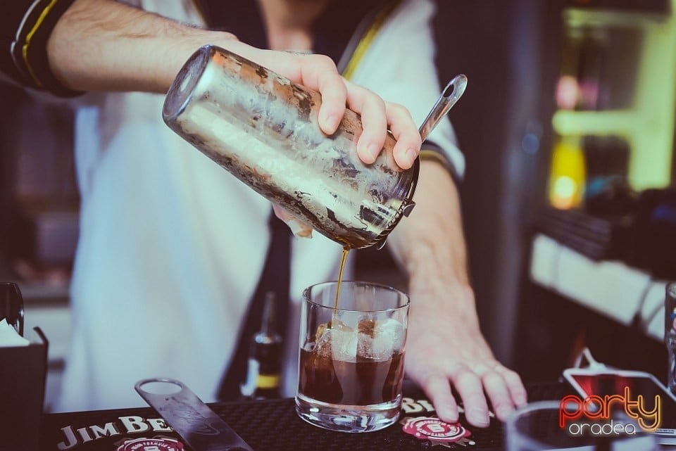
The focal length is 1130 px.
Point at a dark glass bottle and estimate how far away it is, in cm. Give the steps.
Pixel: (264, 357)
Endpoints: (260, 398), (271, 291)
Apparent size = √((271 - 260)² + (398 - 291)²) = 108 px
Actual size ≈ 9.2 cm
Distance from the camera = focal length · actual size / apparent size = 1130 · 9.2 / 108 = 96.3 cm
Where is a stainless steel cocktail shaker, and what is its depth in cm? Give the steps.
Pixel: (287, 147)
Endpoints: (177, 75), (397, 221)
Apparent size = √((397 - 177)² + (221 - 75)²) = 264 px
Actual size ≈ 17.1 cm
Distance from the camera = focal length · actual size / apparent size = 1130 · 17.1 / 264 = 73.2 cm
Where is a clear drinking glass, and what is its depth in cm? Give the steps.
Pixel: (352, 356)
Endpoints: (345, 430), (358, 281)
Apparent size = √((358 - 345)² + (430 - 281)²) = 150 px
Actual size ≈ 10.3 cm
Distance from the camera = focal length · actual size / apparent size = 1130 · 10.3 / 150 = 77.6 cm
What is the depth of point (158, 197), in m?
1.228
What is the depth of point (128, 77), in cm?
91.8
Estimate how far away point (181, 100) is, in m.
0.718
